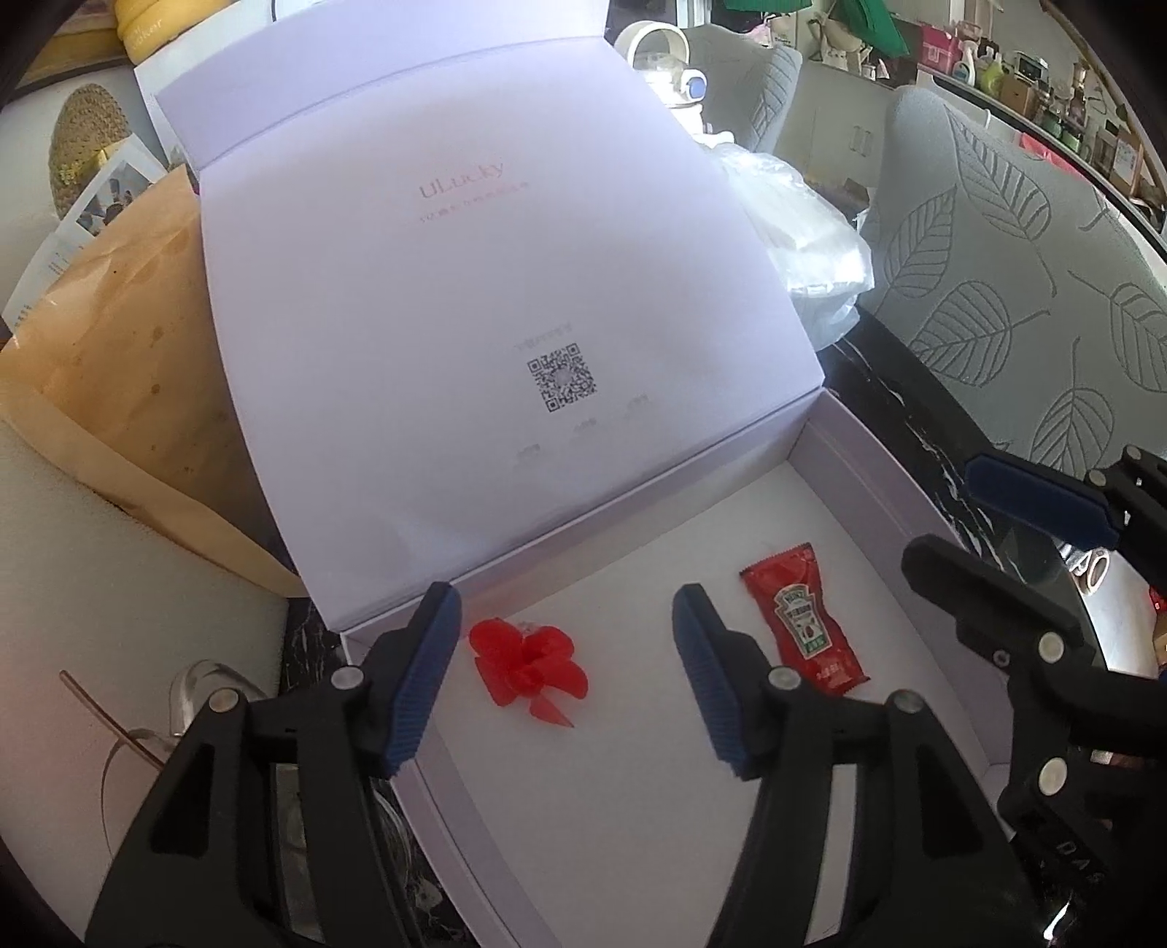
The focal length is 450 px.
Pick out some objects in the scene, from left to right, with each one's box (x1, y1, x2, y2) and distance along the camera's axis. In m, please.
- white cardboard box: [160, 0, 1010, 948]; 0.144 m
- red flower: [469, 618, 589, 727]; 0.150 m
- white plastic bag: [711, 144, 875, 351]; 0.172 m
- red ketchup packet: [740, 543, 869, 695]; 0.174 m

